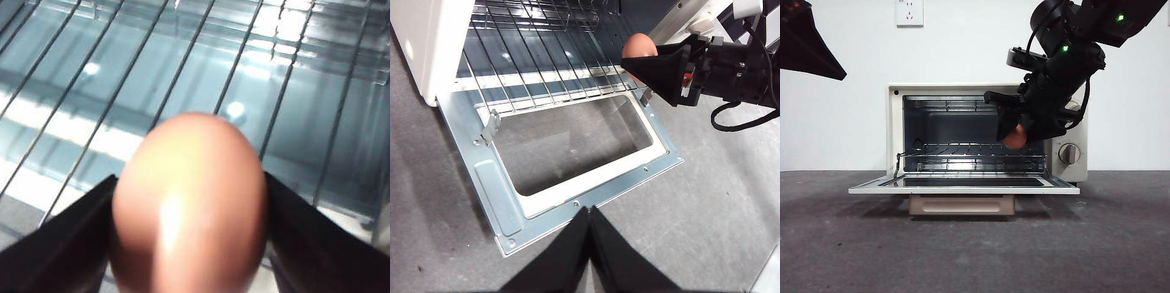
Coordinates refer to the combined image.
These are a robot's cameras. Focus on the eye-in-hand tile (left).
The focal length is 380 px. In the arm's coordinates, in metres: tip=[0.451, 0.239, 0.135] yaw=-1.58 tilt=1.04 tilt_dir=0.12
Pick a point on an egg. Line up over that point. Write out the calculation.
Egg: at (187, 205)
Going straight down, the gripper lands at: (191, 185)
Gap right in the picture ≈ 0.006 m
Gap up in the picture ≈ -0.019 m
Picture right, in the arm's axes = (cos(yaw), sin(yaw)) = (cos(-1.58), sin(-1.58)) = (-0.009, -1.000)
Picture up, in the arm's axes = (-sin(yaw), cos(yaw)) = (1.000, -0.009)
Move = gap right × picture right + gap up × picture up = 0.006 × (-0.009, -1.000) + (-0.019) × (1.000, -0.009) = (-0.019, -0.006) m
Goal = tip + move = (0.451, 0.239) + (-0.019, -0.006) = (0.432, 0.233) m
Length of the move = √((-0.019)² + (-0.006)²) = 0.01992 m
Lined up before the move (within 0.02 m)? 0.01992 < 0.02, so yes
